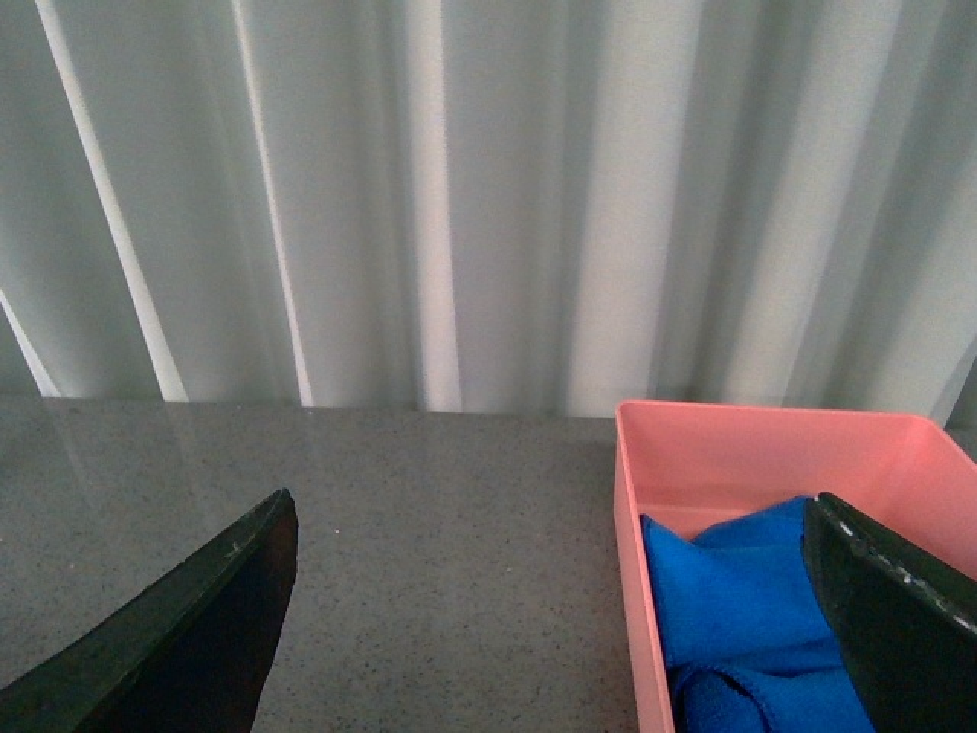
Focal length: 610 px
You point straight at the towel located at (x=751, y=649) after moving 14.5 centimetres right and 24.6 centimetres down.
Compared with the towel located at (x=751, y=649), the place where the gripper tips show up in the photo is higher.
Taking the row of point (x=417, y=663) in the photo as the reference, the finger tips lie above it.
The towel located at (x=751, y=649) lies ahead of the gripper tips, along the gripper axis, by 14.9 centimetres.
